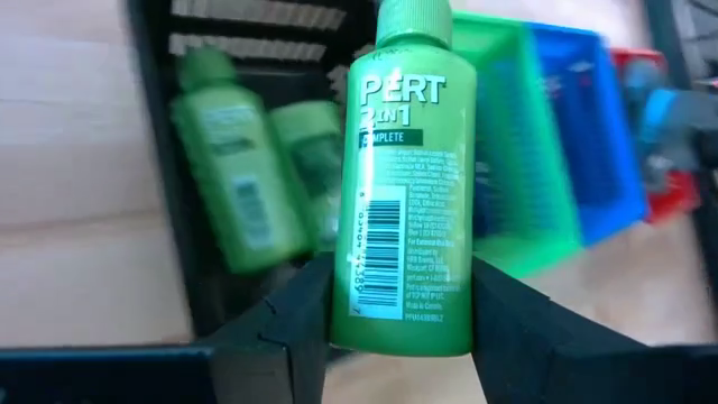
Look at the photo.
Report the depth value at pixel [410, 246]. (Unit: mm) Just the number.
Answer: 84
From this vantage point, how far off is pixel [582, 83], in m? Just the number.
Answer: 0.304
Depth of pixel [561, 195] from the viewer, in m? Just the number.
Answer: 0.231
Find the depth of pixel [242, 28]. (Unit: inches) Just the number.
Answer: 6.5
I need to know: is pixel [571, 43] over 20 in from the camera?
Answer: no
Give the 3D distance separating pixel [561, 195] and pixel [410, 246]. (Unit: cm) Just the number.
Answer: 18.7
